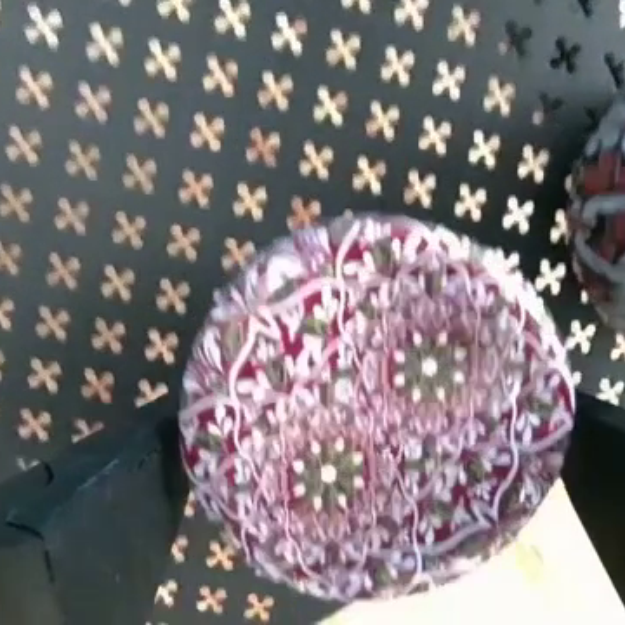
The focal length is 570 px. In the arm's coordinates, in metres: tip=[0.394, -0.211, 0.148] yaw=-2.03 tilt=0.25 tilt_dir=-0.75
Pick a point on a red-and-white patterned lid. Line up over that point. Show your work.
Red-and-white patterned lid: pixel (374, 408)
Where the gripper would land: (387, 408)
Gap right in the image ≈ -0.006 m
Gap up in the image ≈ 0.007 m
Image right, in the arm's axes = (cos(yaw), sin(yaw)) = (cos(-2.03), sin(-2.03)) = (-0.443, -0.896)
Image up, in the arm's axes = (-sin(yaw), cos(yaw)) = (0.896, -0.443)
Move = gap right · image right + gap up · image up = -0.006 · (-0.443, -0.896) + 0.007 · (0.896, -0.443) = (0.009, 0.002) m
Target = tip + move = (0.394, -0.211) + (0.009, 0.002) = (0.403, -0.209) m
Distance to move = √(0.009² + 0.002²) = 0.009 m
Lined up before moving (within 0.02 m)? 0.009 < 0.02, so yes
